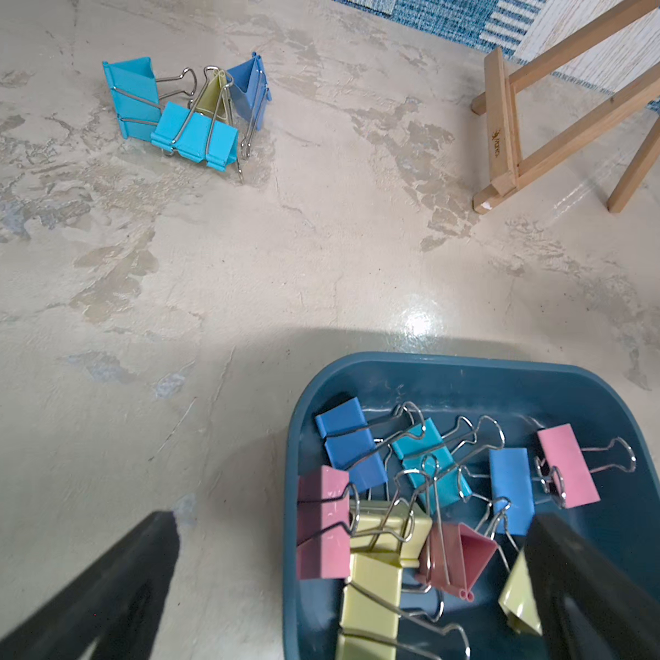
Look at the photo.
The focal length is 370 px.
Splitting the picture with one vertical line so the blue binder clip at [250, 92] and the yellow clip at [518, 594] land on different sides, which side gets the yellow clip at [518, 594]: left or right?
right
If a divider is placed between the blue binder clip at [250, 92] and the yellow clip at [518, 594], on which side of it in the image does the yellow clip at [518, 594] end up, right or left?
right
